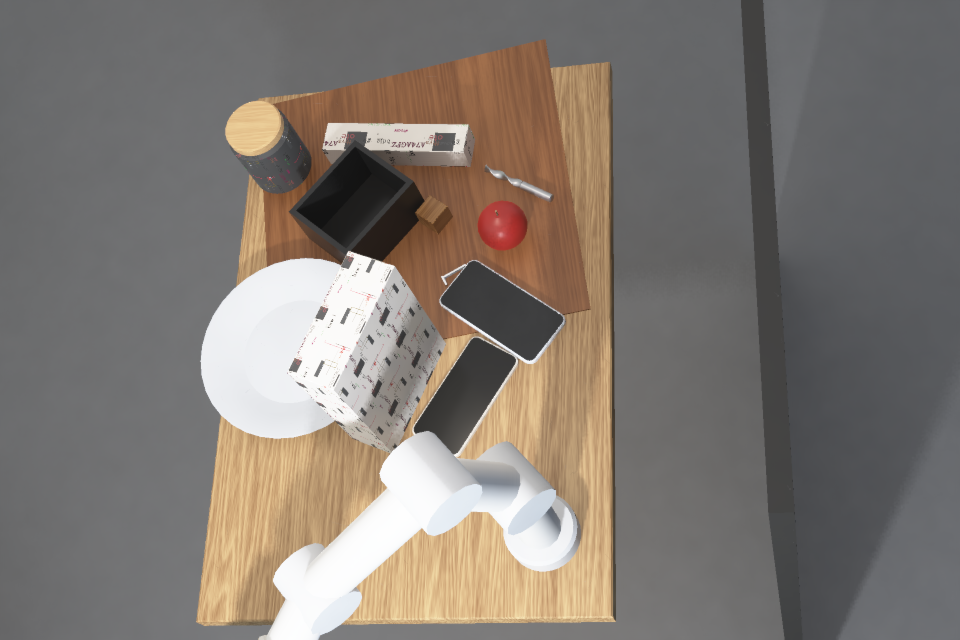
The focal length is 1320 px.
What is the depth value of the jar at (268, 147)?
Approximately 1.72 metres.
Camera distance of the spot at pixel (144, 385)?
Estimated at 2.52 metres.
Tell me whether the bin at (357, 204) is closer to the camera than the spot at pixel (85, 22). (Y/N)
Y
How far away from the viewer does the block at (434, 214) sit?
About 1.71 metres from the camera.
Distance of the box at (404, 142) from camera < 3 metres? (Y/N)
Y
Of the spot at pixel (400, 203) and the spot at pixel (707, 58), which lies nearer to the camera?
That's the spot at pixel (400, 203).
